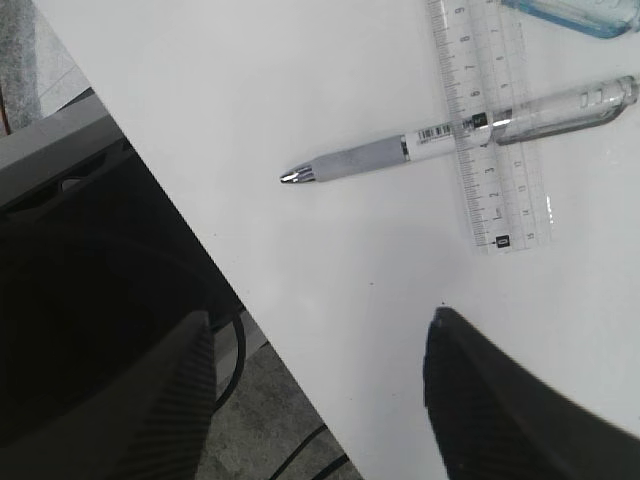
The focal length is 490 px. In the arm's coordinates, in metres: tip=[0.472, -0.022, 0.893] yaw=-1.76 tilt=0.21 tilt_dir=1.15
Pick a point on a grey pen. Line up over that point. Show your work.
Grey pen: at (439, 141)
Where the gripper would land: (359, 193)
Offset right in the picture ≈ 0.032 m
Offset up in the picture ≈ 0.025 m
Picture right, in the arm's axes = (cos(yaw), sin(yaw)) = (cos(-1.76), sin(-1.76)) = (-0.188, -0.982)
Picture up, in the arm's axes = (-sin(yaw), cos(yaw)) = (0.982, -0.188)
Move = offset right × picture right + offset up × picture up = 0.032 × (-0.188, -0.982) + 0.025 × (0.982, -0.188) = (0.019, -0.036) m
Target = tip + move = (0.472, -0.022) + (0.019, -0.036) = (0.491, -0.058) m
Distance to move = √(0.019² + (-0.036)²) = 0.041 m
Already lined up (within 0.02 m)? 0.041 ≥ 0.02, so no
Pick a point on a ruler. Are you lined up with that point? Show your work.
Ruler: at (486, 131)
Where the gripper would land: (359, 193)
Offset right in the picture ≈ 0.049 m
Offset up in the picture ≈ 0.030 m
Picture right, in the arm's axes = (cos(yaw), sin(yaw)) = (cos(-1.76), sin(-1.76)) = (-0.188, -0.982)
Picture up, in the arm's axes = (-sin(yaw), cos(yaw)) = (0.982, -0.188)
Move = offset right × picture right + offset up × picture up = 0.049 × (-0.188, -0.982) + 0.030 × (0.982, -0.188) = (0.020, -0.054) m
Target = tip + move = (0.472, -0.022) + (0.020, -0.054) = (0.492, -0.076) m
Distance to move = √(0.020² + (-0.054)²) = 0.058 m
Lined up (within 0.02 m)? 0.058 ≥ 0.02, so no
